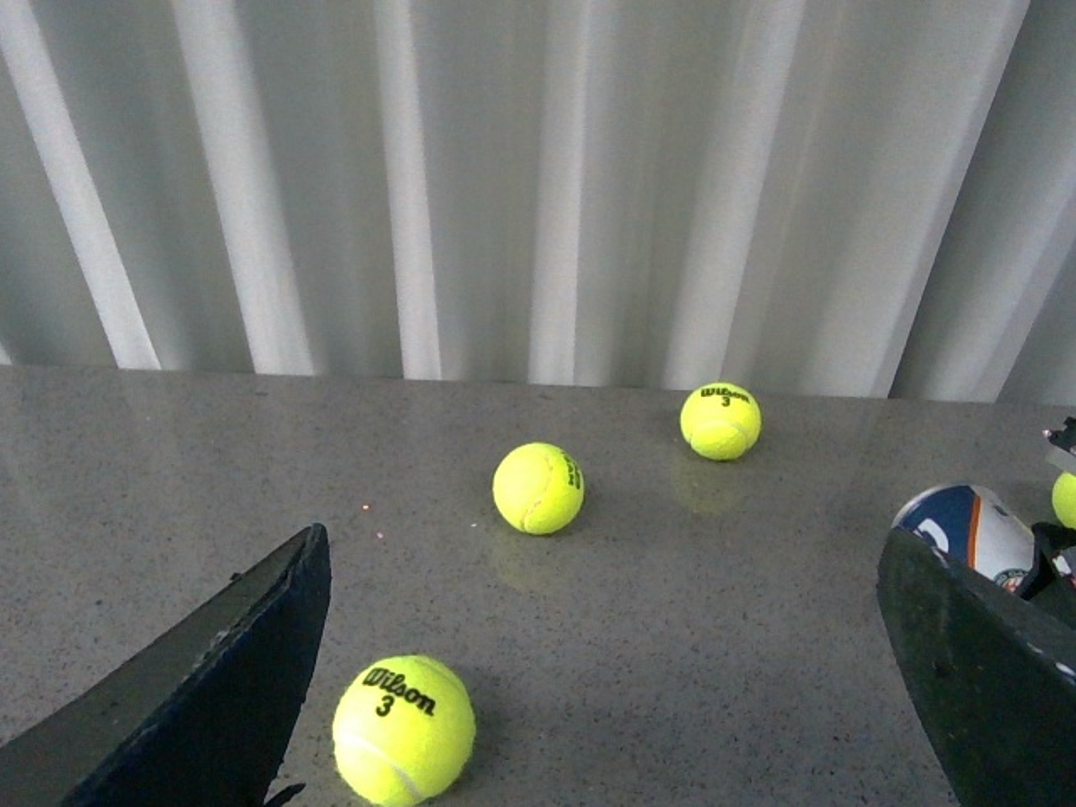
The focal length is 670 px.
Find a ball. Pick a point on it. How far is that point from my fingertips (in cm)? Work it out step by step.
Where the fingertips would meet: pixel (595, 554), depth ≈ 10.2 cm
Ball: pixel (406, 728), depth ≈ 30.5 cm
Ahead = object depth − fingertip depth = 30.5 − 10.2 = 20.3 cm
Right of the fingertips ≈ -6.9 cm
Down from the fingertips ≈ 12.3 cm
Total distance = √(ahead² + right² + down²) = √(20.3² + (-6.9)² + 12.3²) = 24.7 cm
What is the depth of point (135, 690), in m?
0.066
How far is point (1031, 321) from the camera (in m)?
0.691
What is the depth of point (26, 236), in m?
0.645
